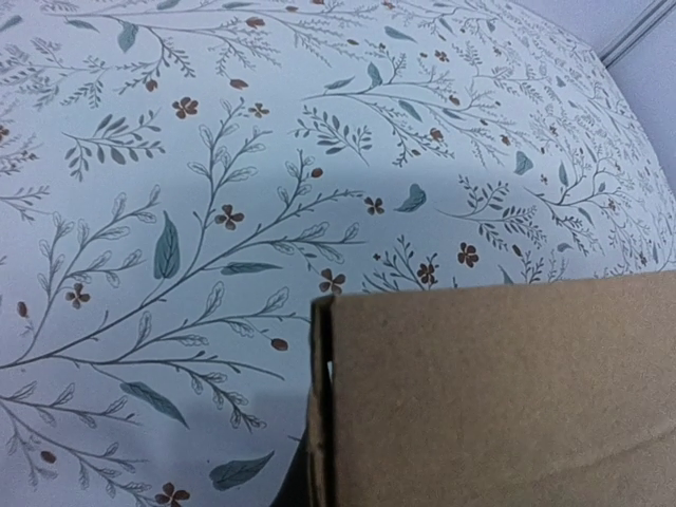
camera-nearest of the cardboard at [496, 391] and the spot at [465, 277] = the cardboard at [496, 391]
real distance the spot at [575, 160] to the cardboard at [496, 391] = 36.8 centimeters
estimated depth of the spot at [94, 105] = 17.6 centimeters
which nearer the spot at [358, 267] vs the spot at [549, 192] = the spot at [358, 267]
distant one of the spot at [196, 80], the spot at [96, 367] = the spot at [196, 80]
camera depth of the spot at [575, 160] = 31.3 centimeters
